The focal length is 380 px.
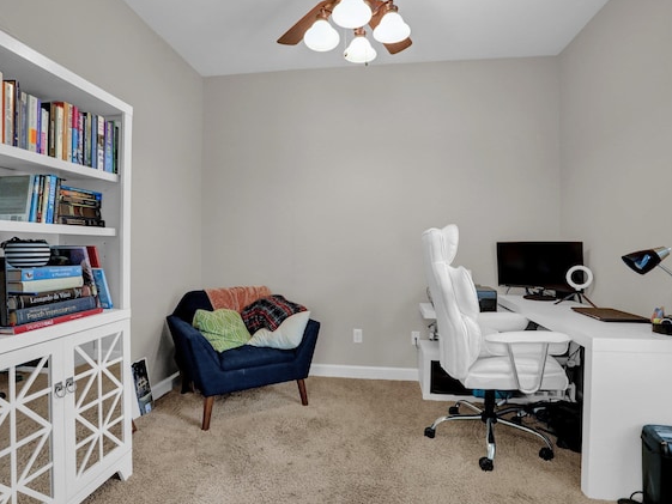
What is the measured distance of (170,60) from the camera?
2905 millimetres

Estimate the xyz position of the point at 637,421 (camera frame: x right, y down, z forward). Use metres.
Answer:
(1.34, 0.76, 1.71)

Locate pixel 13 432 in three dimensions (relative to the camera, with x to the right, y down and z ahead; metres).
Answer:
(-1.10, 0.61, 1.25)

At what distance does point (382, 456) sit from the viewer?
204cm

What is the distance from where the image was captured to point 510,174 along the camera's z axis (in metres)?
3.13

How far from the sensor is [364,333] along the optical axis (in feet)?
10.7

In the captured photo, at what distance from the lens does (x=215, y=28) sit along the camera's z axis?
2.65m

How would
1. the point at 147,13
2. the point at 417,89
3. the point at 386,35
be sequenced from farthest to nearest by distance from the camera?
the point at 417,89 → the point at 147,13 → the point at 386,35

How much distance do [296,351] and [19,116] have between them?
195 centimetres

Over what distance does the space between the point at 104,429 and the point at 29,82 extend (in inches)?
58.8

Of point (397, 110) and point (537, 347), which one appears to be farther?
point (397, 110)

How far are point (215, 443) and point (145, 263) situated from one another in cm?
130

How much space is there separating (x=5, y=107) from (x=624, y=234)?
10.2 feet

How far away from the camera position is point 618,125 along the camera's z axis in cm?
235

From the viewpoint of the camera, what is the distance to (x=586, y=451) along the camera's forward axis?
1761mm

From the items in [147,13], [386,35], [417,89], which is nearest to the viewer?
[386,35]

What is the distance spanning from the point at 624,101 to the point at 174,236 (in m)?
3.20

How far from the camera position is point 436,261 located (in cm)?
197

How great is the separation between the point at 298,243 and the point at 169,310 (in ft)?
3.91

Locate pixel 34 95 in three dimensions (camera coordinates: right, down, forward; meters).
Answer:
(-1.30, -0.68, 1.58)

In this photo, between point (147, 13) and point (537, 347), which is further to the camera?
point (147, 13)

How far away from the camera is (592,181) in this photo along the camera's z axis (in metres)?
2.65

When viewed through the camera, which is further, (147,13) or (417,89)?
(417,89)
